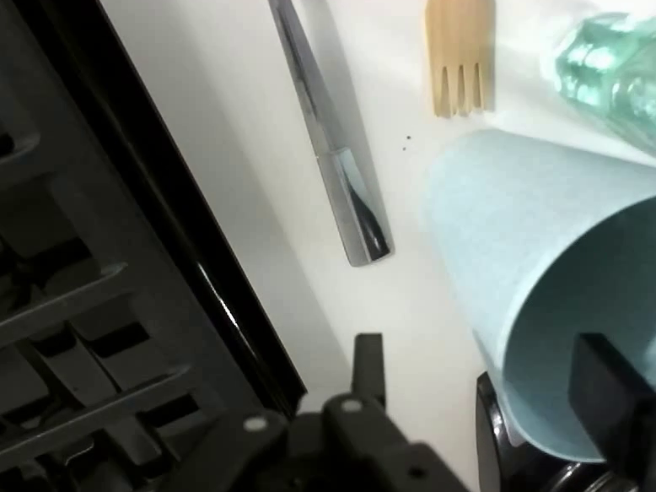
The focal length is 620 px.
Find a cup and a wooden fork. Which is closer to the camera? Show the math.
Cup: pixel (491, 209), depth ~ 20.5 cm
Wooden fork: pixel (461, 51), depth ~ 24.7 cm
Comparison: 20.5 < 24.7
Closer: cup
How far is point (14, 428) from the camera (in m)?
0.304
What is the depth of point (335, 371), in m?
0.311
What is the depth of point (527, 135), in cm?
27.1
